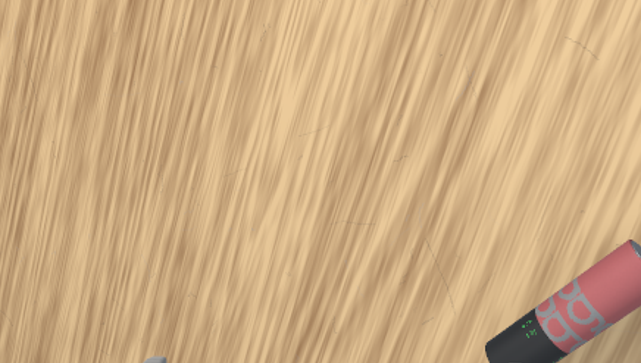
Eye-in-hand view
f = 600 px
What's the z-distance of the battery at (578, 310) from the camera (m)? A rough figure will do.

Somewhere near 0.20 metres.

What's the z-distance of the surface at (21, 257) from the camera (m)? A rough figure will do.

Somewhere near 0.35 metres.

What's the z-distance of the surface at (90, 47) from the camera (m)? A rough figure will do.

Somewhere near 0.30 metres.

What's the z-distance of the surface at (346, 15) from the camera (m)? A rough figure will do.

Somewhere near 0.24 metres.

What's the z-distance of the surface at (96, 216) from the camera (m)? A rough figure will do.

Somewhere near 0.32 metres.

What's the z-distance of the surface at (575, 269) from the camera (m)? A rough figure will do.

Somewhere near 0.21 metres.

Say how far the surface at (575, 269) is from the battery at (578, 310). [m] A rough figure will do.

approx 0.02 metres

